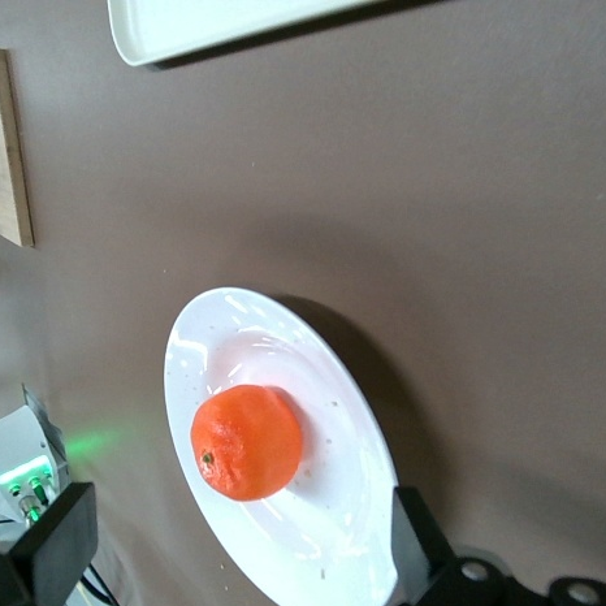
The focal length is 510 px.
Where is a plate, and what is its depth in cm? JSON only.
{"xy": [311, 542], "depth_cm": 34.2}
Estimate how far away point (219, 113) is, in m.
0.329
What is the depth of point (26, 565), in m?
0.112
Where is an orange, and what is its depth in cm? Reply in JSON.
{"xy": [245, 429], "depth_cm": 30.2}
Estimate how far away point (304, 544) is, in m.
0.347
